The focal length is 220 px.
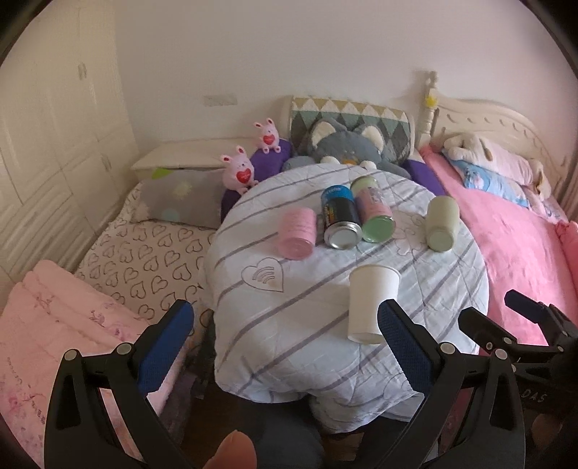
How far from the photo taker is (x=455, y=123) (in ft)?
3.035

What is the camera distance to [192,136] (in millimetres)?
1452

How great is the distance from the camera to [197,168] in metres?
1.188

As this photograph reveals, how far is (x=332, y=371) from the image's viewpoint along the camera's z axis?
231 millimetres

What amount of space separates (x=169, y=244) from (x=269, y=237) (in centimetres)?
78.8

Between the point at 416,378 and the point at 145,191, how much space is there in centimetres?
138.7

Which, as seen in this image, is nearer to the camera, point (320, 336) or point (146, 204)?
point (320, 336)

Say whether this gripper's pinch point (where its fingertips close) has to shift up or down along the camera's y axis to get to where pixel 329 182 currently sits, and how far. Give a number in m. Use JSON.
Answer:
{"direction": "up", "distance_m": 0.168}

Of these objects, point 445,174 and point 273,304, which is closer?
point 273,304

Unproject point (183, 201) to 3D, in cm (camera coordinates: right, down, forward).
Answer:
(-50.5, -18.2, 103.2)

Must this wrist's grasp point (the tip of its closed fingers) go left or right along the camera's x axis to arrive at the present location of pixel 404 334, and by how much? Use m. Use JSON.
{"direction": "right", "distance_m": 0.052}

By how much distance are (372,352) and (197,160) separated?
51.81 inches

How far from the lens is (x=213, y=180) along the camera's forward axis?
1038 mm

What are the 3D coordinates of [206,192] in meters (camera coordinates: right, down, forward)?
(-0.373, -0.218, 1.016)

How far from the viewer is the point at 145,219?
109.4cm

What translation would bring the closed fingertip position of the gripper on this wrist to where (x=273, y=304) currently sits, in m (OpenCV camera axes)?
(-0.014, 0.058, 0.167)

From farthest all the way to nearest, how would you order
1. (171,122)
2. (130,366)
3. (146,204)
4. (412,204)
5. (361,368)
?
(171,122) > (146,204) > (412,204) > (361,368) > (130,366)

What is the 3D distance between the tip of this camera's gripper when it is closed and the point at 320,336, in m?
0.168

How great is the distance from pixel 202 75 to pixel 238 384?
1.599 meters

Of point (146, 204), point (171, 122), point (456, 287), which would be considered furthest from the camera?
point (171, 122)

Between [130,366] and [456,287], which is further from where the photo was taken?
[456,287]

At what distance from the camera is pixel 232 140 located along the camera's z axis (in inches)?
55.68

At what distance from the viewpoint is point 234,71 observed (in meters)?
1.072

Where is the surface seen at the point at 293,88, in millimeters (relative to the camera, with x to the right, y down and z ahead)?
(58, -881, 1103)

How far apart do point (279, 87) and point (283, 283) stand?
1248mm

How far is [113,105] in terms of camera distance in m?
1.147

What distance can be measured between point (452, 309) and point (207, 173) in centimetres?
115.0
